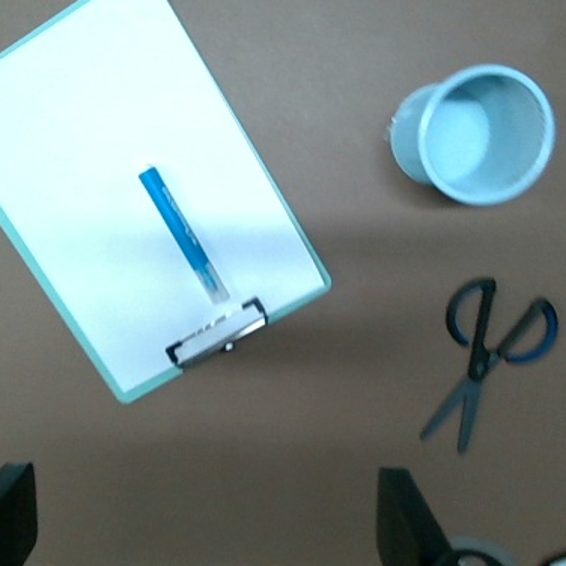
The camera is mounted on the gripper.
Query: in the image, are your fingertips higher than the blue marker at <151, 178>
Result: No
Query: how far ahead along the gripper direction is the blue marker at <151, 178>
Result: 33.1 centimeters
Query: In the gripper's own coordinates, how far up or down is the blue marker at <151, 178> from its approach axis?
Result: Up: 9.8 centimeters
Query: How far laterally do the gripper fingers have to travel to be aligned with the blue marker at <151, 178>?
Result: Left: 6.8 centimeters
